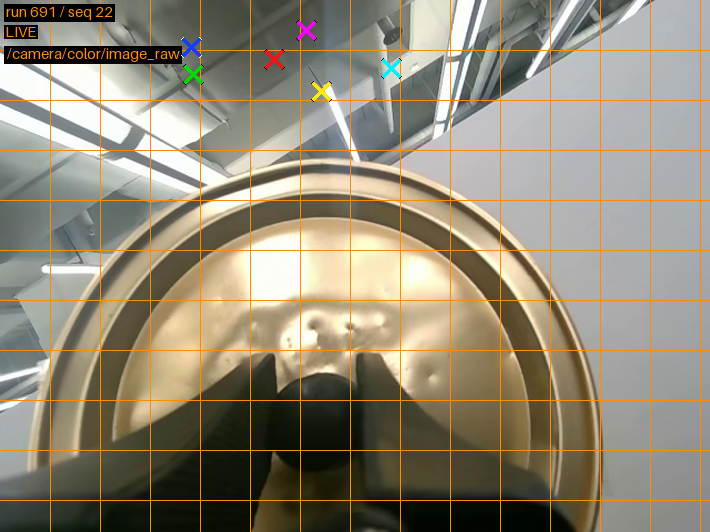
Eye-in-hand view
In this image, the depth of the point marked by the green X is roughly 2.34 m.
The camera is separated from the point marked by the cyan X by 3.25 m.
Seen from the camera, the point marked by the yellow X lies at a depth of 3.07 m.
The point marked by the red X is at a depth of 2.50 m.
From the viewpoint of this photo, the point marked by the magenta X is 2.40 m away.
